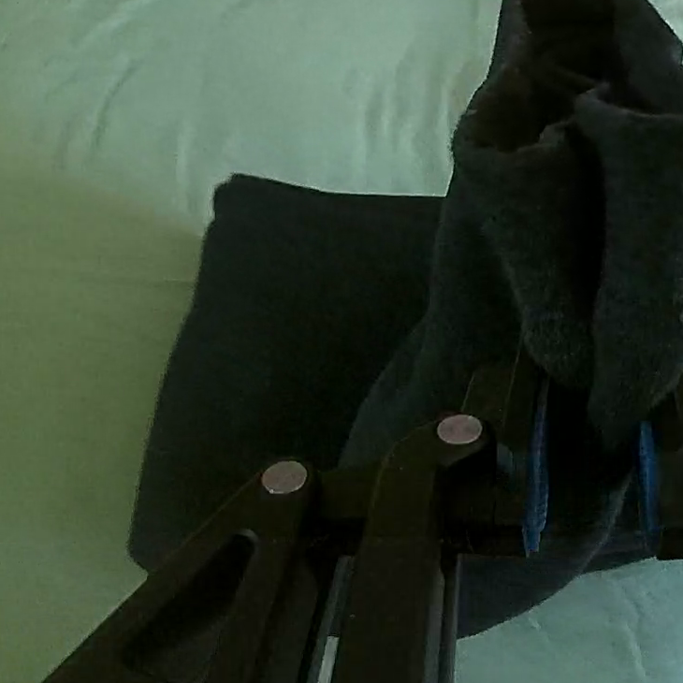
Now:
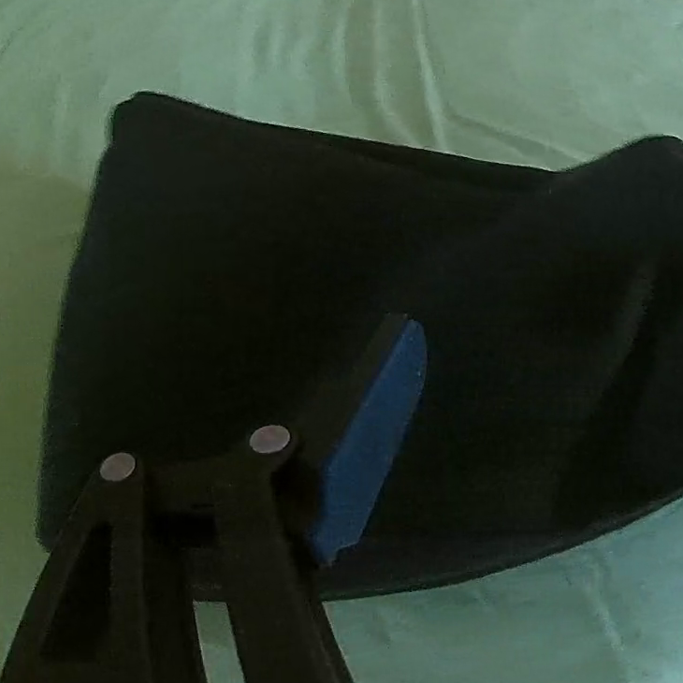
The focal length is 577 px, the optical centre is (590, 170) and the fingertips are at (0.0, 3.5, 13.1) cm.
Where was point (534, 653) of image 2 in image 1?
[574, 676]
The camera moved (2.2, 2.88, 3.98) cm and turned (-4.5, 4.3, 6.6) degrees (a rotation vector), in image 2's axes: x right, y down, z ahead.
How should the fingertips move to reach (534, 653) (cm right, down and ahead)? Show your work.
In image 1: (574, 676)
Lens distortion: too large to triangulate
Depth by eye ≈ 14.2 cm
Right of the camera ≈ -1.9 cm
Down from the camera ≈ 16.2 cm
Offset = (right, down, depth) - fingertips = (-1.9, 16.2, 14.2) - (0.0, 3.5, 13.1) = (-1.9, 12.7, 1.1) cm
Between the fingers? no
